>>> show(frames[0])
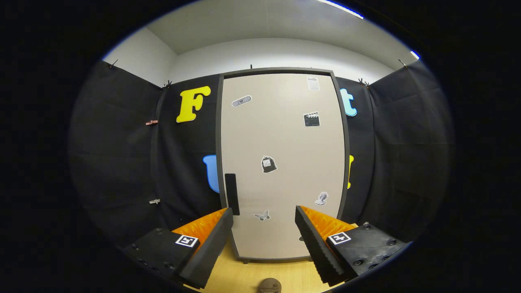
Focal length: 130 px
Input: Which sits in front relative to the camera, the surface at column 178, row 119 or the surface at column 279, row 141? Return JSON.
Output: {"value": "surface at column 279, row 141"}
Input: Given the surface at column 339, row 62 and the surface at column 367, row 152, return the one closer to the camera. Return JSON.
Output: {"value": "surface at column 367, row 152"}
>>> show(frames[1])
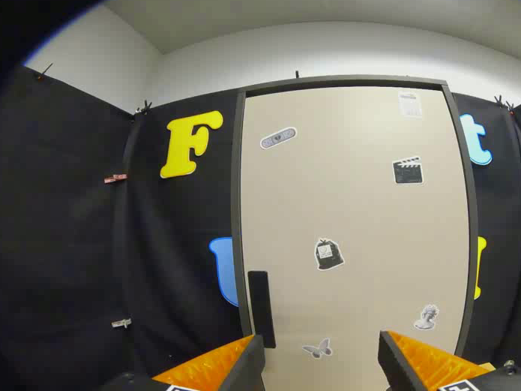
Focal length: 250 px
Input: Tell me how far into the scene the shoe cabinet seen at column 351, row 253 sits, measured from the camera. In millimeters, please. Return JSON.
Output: {"value_mm": 342}
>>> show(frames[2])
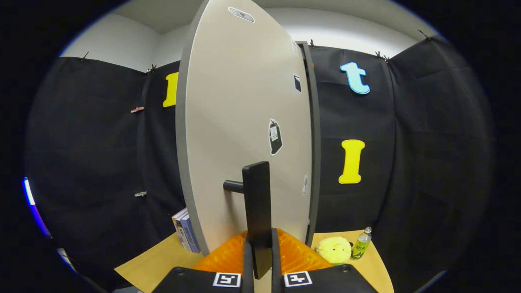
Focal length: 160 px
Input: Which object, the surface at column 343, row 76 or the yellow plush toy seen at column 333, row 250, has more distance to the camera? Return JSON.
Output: {"value": "surface at column 343, row 76"}
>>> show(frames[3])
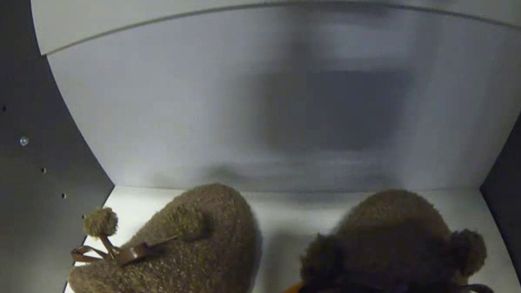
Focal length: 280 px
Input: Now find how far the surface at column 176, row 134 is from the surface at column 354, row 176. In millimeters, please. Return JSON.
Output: {"value_mm": 128}
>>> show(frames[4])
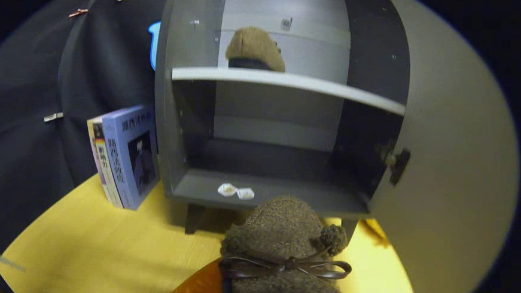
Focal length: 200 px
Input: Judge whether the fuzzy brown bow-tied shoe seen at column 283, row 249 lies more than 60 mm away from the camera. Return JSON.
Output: {"value": true}
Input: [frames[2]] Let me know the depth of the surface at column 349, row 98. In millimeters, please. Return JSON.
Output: {"value_mm": 735}
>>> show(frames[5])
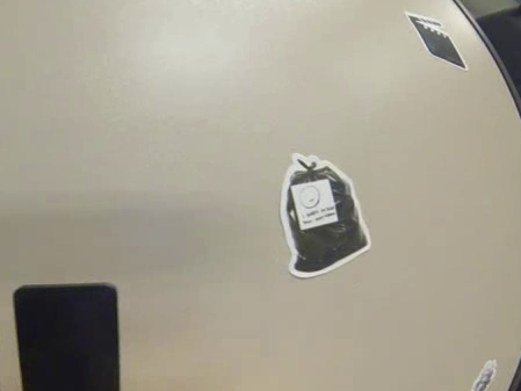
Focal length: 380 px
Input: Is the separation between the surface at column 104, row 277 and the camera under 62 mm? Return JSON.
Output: {"value": false}
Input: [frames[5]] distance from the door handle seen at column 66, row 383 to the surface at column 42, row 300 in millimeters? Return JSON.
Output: {"value_mm": 31}
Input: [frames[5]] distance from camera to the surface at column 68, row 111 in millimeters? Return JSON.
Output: {"value_mm": 119}
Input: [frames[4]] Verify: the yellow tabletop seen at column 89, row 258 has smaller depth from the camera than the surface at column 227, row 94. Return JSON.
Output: {"value": true}
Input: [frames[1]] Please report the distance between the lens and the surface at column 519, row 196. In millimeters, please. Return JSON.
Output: {"value_mm": 553}
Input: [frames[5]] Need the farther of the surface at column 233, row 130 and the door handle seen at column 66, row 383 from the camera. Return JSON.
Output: {"value": "surface at column 233, row 130"}
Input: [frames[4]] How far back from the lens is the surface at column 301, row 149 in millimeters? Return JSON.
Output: {"value_mm": 535}
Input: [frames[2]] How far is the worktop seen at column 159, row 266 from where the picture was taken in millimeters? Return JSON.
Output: {"value_mm": 424}
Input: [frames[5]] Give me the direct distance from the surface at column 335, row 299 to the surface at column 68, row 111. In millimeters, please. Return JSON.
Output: {"value_mm": 138}
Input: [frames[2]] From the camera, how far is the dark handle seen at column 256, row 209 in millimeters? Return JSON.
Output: {"value_mm": 111}
